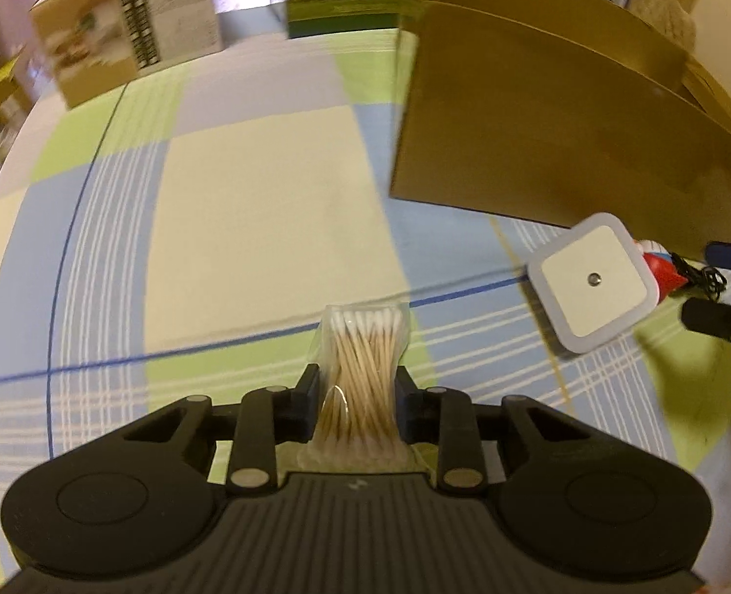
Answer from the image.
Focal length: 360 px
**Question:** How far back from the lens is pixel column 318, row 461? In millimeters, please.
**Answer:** 142 millimeters

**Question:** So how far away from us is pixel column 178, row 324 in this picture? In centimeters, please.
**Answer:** 17.5 centimeters

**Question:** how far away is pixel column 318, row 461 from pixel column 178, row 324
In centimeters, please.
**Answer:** 10.2 centimeters

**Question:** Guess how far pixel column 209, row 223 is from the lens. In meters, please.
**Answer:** 0.203 meters

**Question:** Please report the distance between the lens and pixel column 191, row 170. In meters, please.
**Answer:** 0.221 meters

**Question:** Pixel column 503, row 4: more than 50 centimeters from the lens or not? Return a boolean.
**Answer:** False

